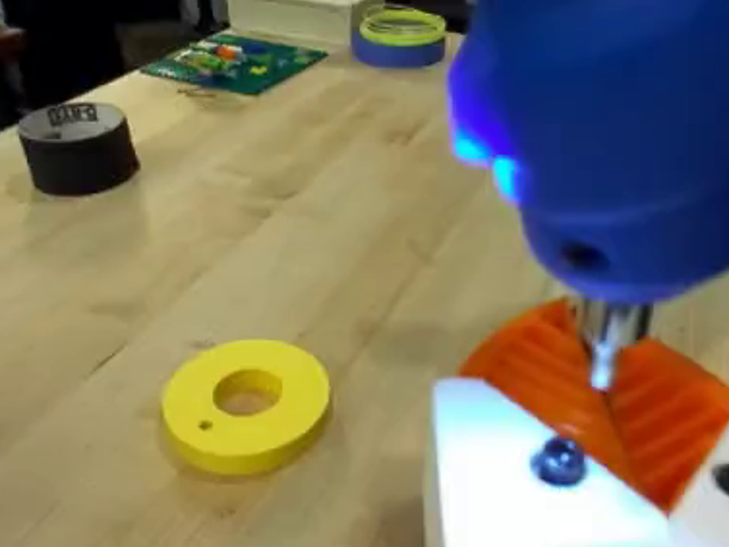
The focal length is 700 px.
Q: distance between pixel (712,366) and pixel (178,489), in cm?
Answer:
Roughly 32.0 cm
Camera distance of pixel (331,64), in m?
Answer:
Roughly 0.886 m
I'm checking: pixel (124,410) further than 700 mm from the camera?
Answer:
No
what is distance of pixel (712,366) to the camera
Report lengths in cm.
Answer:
Roughly 42.5 cm
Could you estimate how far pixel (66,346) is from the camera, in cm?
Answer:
Roughly 44.3 cm
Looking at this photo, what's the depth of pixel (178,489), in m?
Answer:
Roughly 0.351 m
